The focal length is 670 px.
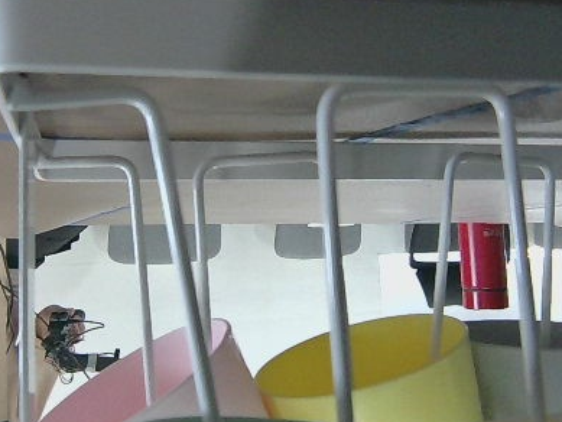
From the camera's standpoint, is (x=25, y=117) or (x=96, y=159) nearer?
(x=25, y=117)

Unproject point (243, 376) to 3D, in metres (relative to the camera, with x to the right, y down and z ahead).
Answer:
(-0.012, 0.051, 0.209)

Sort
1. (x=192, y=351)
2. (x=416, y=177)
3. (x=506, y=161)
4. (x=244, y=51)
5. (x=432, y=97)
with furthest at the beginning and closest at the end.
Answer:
(x=416, y=177) > (x=432, y=97) > (x=506, y=161) > (x=192, y=351) > (x=244, y=51)

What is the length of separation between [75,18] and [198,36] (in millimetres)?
19

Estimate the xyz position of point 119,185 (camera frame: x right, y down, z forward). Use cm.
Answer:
(-8.6, -1.3, 35.3)

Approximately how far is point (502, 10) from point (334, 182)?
0.044 m

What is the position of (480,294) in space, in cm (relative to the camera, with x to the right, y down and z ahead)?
(28.9, 12.0, 100.1)

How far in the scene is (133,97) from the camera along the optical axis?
0.410ft

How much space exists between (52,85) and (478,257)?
942 mm

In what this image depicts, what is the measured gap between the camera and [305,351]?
26.6 centimetres

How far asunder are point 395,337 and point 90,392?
0.118m

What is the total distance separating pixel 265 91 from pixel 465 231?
89.6 centimetres

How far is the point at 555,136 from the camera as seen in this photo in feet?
0.865

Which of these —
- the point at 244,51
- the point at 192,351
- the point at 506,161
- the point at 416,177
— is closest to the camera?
the point at 244,51

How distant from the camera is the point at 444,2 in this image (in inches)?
4.58

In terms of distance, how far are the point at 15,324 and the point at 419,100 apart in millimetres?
1202

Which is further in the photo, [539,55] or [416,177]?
[416,177]

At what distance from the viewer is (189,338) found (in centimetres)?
12.8

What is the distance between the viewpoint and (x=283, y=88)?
17.1 centimetres

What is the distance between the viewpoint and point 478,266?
100.6cm

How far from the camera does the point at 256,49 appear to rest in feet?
0.344

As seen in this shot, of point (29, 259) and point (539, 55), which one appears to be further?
point (29, 259)

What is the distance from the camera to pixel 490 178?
258 mm
